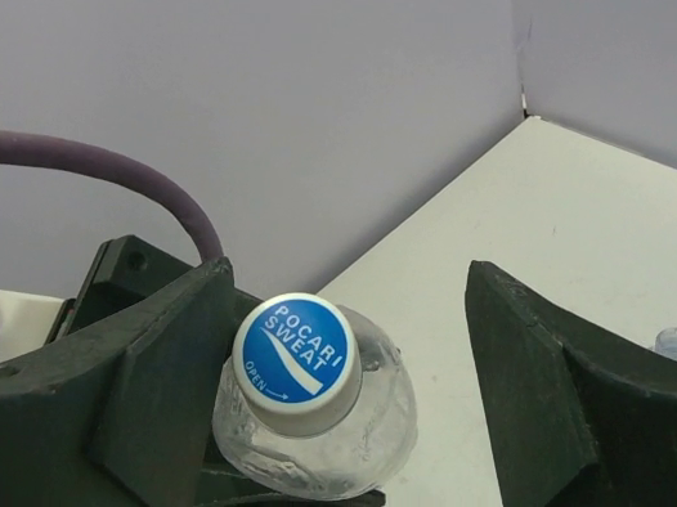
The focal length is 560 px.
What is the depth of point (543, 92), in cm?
89.9
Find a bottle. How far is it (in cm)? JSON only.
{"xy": [315, 400], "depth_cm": 12.6}
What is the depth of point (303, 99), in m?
0.677
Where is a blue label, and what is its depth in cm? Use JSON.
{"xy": [296, 339], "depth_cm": 13.2}
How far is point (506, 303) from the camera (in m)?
0.109
